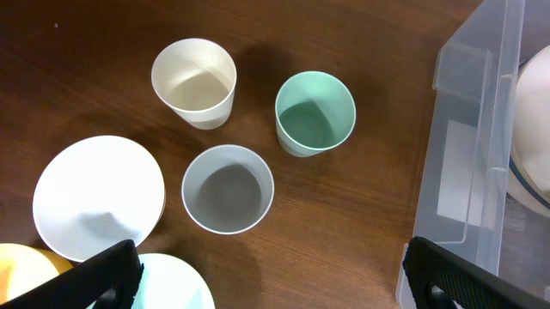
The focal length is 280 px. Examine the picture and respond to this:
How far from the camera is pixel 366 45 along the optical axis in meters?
0.383

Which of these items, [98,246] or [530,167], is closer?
[98,246]

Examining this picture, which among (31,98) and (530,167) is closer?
(31,98)

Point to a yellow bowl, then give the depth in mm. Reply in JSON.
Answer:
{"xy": [21, 270], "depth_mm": 276}

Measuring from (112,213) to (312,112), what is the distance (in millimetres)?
254

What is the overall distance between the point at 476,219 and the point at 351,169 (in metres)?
0.147

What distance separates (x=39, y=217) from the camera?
261 mm

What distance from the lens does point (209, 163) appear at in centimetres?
26.7

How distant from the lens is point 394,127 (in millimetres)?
357

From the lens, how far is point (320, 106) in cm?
32.1

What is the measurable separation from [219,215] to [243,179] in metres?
0.048

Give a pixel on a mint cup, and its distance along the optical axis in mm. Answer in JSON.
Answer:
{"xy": [315, 113], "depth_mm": 337}

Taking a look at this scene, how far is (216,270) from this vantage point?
0.996 feet

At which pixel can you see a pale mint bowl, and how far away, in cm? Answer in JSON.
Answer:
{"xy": [172, 287], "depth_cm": 29.5}

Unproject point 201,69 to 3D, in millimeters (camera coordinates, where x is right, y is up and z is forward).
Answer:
(-82, 94, 307)

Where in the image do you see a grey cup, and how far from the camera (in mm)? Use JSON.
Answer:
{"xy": [229, 189], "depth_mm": 319}

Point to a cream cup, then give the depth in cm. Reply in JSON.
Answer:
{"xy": [193, 81], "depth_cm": 31.7}

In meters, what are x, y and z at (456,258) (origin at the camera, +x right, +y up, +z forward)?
(0.049, -0.028, 0.075)

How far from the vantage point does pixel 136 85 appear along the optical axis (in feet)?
1.135

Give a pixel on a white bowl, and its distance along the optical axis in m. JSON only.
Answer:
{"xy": [98, 197], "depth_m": 0.307}

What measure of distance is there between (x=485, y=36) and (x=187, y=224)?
360mm

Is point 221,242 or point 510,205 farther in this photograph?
point 510,205

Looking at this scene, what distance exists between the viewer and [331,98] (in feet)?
0.969
